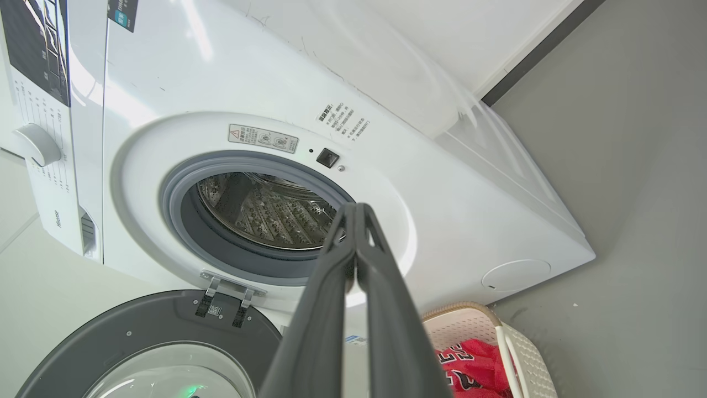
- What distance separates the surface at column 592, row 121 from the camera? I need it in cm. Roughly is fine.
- About 56 cm
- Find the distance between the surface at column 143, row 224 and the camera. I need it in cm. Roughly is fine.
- About 46 cm
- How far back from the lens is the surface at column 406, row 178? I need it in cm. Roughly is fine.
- About 33 cm
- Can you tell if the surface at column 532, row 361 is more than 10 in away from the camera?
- Yes
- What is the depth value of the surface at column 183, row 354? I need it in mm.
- About 489 mm
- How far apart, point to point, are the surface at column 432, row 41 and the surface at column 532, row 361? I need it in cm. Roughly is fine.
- About 78 cm
